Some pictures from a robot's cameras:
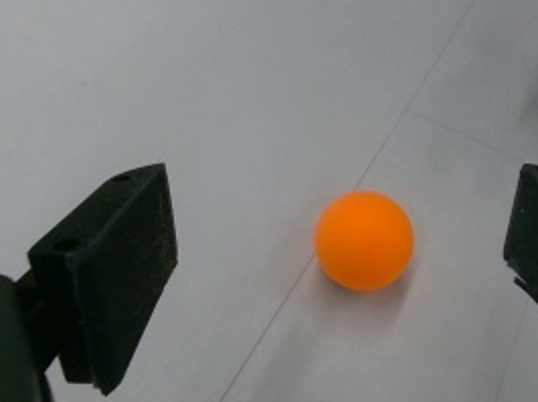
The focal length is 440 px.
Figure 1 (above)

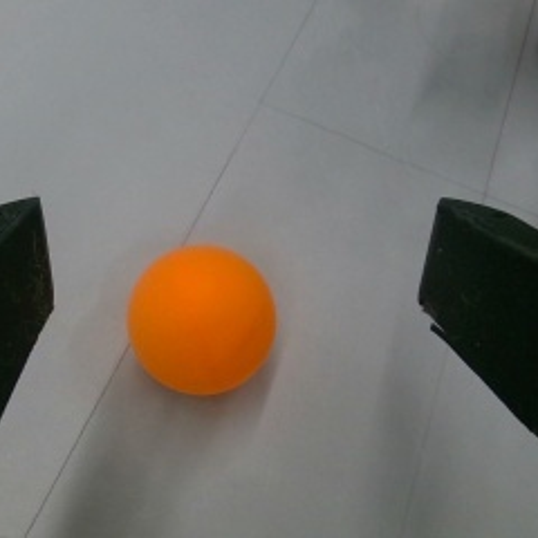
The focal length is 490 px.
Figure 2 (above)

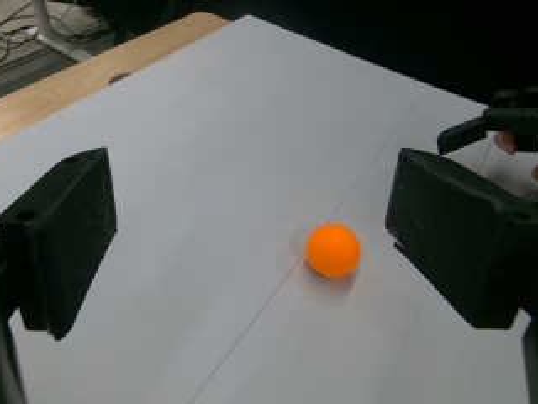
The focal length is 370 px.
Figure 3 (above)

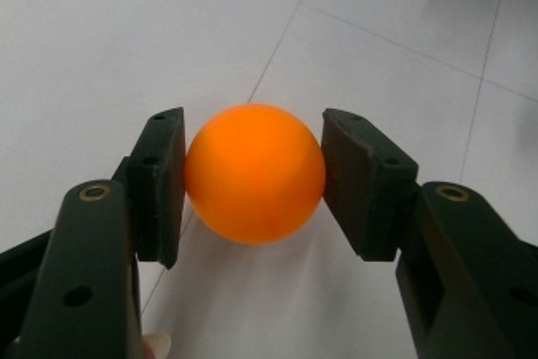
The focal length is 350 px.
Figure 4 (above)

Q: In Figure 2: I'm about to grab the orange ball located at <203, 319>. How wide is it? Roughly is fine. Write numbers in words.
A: Four centimetres
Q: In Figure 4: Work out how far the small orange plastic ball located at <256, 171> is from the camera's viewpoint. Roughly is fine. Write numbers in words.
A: Nine centimetres
